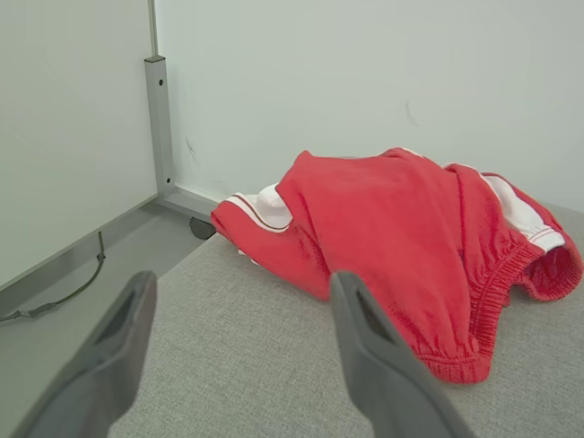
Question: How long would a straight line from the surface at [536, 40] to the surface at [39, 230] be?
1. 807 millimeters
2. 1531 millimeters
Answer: 1

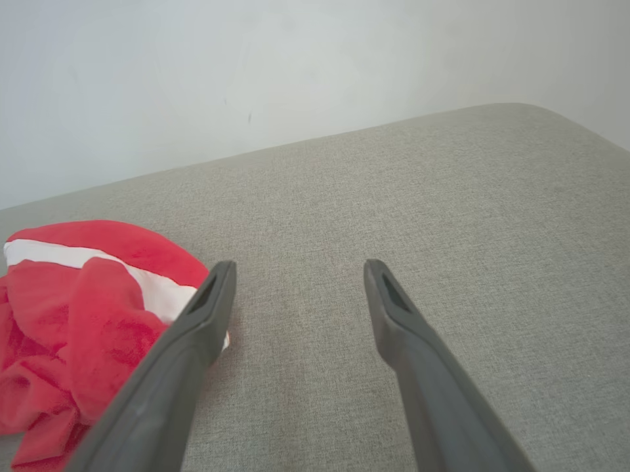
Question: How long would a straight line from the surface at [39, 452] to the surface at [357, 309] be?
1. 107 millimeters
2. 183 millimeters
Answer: 2

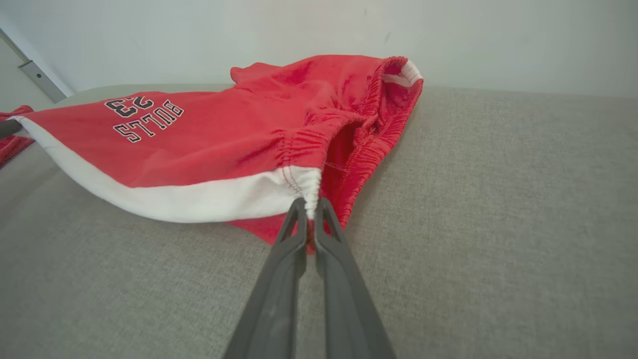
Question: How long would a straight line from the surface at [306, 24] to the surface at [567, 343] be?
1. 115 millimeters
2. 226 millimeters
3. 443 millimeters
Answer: 3

